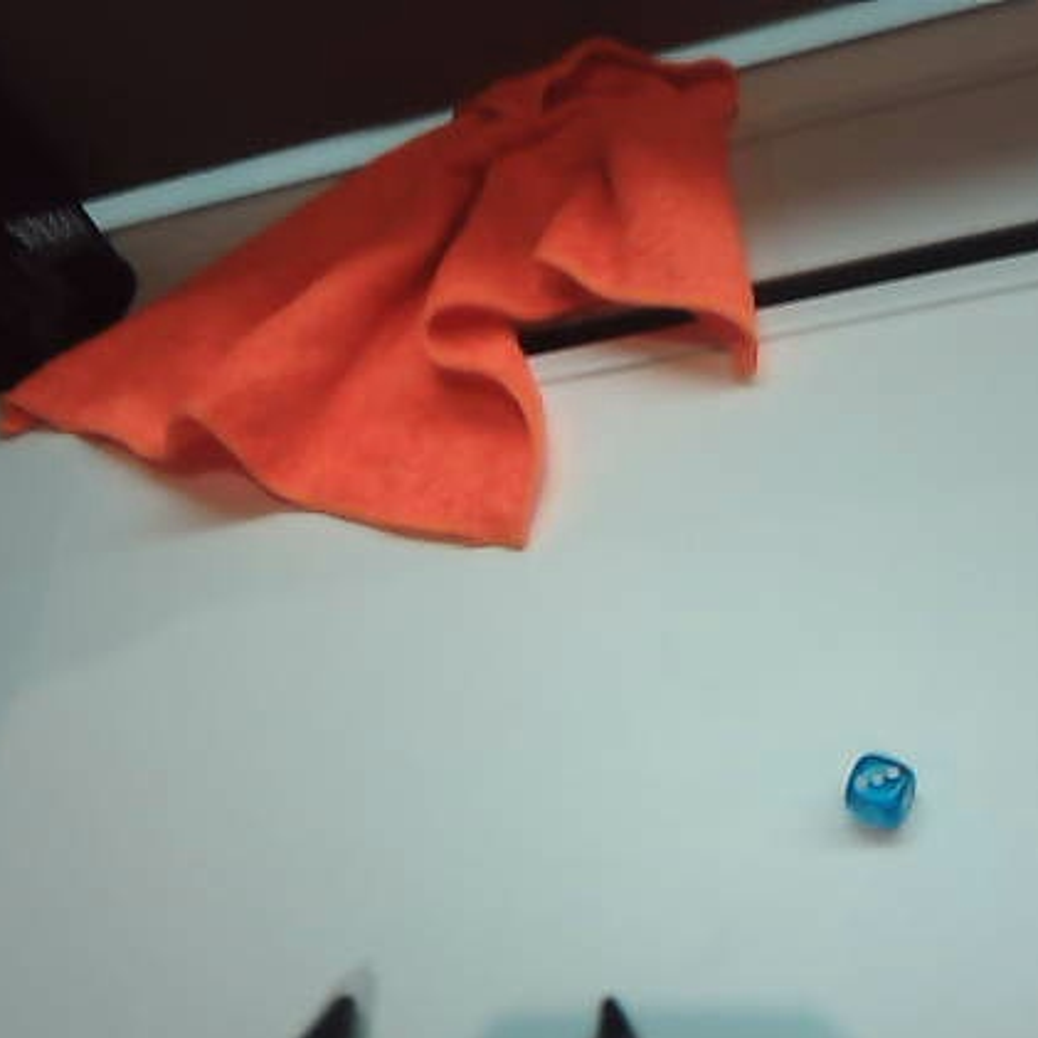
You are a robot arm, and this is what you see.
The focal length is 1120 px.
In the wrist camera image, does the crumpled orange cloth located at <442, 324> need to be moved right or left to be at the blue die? right
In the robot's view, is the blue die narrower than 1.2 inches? yes
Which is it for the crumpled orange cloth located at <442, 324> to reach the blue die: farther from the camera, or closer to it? closer
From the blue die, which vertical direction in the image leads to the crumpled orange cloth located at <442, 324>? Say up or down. up
